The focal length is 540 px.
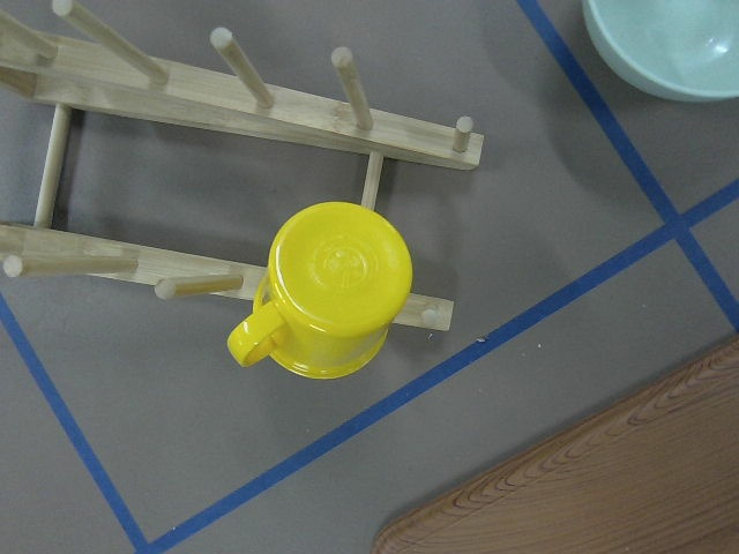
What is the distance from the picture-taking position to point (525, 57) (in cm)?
33.4

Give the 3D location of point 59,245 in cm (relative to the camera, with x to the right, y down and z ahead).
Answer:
(-16.6, -1.8, 28.6)

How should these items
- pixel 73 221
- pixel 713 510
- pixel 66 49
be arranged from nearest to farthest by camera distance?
pixel 66 49
pixel 713 510
pixel 73 221

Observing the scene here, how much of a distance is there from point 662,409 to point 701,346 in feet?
0.156

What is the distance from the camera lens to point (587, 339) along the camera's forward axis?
0.332m

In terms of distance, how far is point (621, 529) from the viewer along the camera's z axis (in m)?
0.315

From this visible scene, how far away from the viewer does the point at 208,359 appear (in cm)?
35.5

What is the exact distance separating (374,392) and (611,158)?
0.208m

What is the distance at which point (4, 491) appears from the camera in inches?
14.53

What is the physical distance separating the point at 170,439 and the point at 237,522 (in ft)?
0.232

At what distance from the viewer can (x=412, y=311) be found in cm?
31.7

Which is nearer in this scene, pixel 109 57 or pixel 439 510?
pixel 109 57

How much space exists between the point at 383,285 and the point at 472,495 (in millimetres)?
166

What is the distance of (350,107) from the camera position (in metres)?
0.305

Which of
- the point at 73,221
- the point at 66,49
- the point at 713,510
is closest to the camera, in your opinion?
the point at 66,49

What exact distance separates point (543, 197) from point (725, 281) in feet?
0.395

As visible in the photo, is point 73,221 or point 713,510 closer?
point 713,510

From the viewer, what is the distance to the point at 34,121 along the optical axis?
0.363 m

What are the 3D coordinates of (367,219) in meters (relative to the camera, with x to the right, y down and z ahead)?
(-0.001, -0.028, 0.251)

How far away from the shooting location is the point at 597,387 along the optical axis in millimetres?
331

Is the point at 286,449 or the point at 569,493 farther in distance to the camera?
the point at 286,449

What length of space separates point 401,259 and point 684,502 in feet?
0.752

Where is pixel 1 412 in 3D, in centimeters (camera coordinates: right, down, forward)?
(-25.5, 9.2, 36.9)
